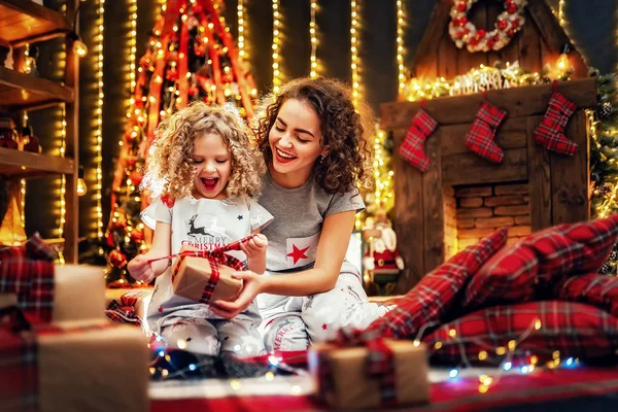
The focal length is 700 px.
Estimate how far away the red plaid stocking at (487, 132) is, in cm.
451.2
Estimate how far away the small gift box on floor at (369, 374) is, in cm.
109.0
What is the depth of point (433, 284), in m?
1.559
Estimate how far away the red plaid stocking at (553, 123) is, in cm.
434.0
